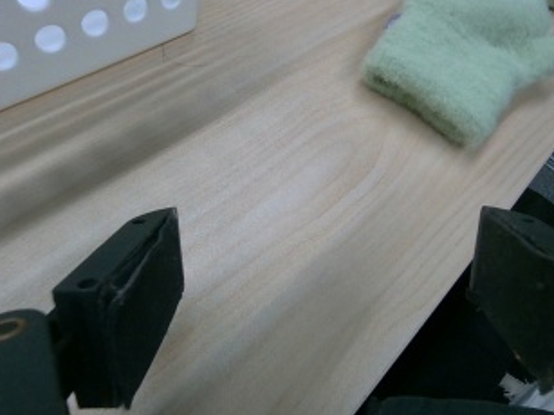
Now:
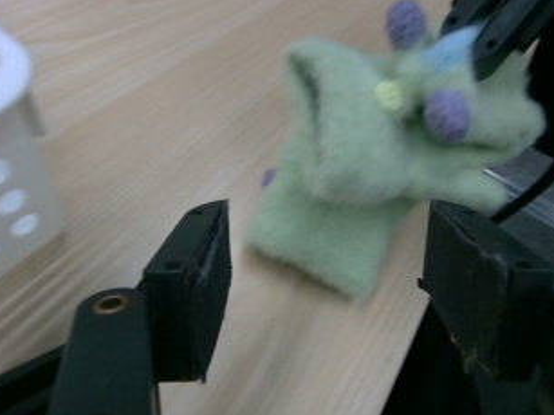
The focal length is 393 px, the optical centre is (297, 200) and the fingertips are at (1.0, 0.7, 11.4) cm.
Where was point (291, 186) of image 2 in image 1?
[419, 23]
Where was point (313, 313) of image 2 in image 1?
[421, 149]
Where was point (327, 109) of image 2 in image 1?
out of view
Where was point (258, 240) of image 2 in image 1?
[382, 65]
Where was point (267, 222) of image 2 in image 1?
[393, 50]
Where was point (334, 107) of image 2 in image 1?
out of view
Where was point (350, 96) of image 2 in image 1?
out of view
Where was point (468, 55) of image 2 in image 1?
out of view
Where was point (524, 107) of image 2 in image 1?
out of view
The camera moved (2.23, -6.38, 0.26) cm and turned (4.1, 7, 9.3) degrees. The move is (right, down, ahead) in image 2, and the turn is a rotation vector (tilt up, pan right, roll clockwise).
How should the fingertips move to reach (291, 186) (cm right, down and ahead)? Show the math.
Match in image 1: (419, 23)
Lens distortion: small
Corrected for the turn = (419, 23) rotated by (-4.1, -7, -9.3) degrees = (339, 47)
Parallax in y = 47 − 186 = -139 px
Pixels from centre = 47 − 200 = -153 px
Depth = (focal length × move down − pixels from centre × move ahead) ÷ parallax = (393 × (-6.38) − (-153) × 0.26) ÷ (-139) = (-2507.34 − (-39.78)) ÷ (-139) = -2467.56 ÷ (-139) = 17.8 cm
Right of the camera = (x − centre x) × depth ÷ focal length = (291 − 297) × 17.8 ÷ 393 = -0.3 cm
Down from the camera = (y − centre y) × depth ÷ focal length = (186 − 200) × 17.8 ÷ 393 = -0.6 cm
From the fingertips = (right, down, depth) − fingertips = (-0.3, -0.6, 17.8) − (1.0, 0.7, 11.4) = (-1.3, -1.3, 6.4) cm
Between the fingers? no
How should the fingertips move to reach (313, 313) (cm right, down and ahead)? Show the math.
Match in image 1: (421, 149)
Lens distortion: small
Corrected for the turn = (421, 149) rotated by (-4.1, -7, -9.3) degrees = (362, 164)
Parallax in y = 164 − 313 = -149 px
Pixels from centre = 164 − 200 = -36 px
Depth = (focal length × move down − pixels from centre × move ahead) ÷ parallax = (393 × (-6.38) − (-36) × 0.26) ÷ (-149) = (-2507.34 − (-9.36)) ÷ (-149) = -2497.98 ÷ (-149) = 16.8 cm
Right of the camera = (x − centre x) × depth ÷ focal length = (313 − 297) × 16.8 ÷ 393 = 0.7 cm
Down from the camera = (y − centre y) × depth ÷ focal length = (313 − 200) × 16.8 ÷ 393 = 4.8 cm
From the fingertips = (right, down, depth) − fingertips = (0.7, 4.8, 16.8) − (1.0, 0.7, 11.4) = (-0.3, 4.1, 5.4) cm
Between the fingers? no
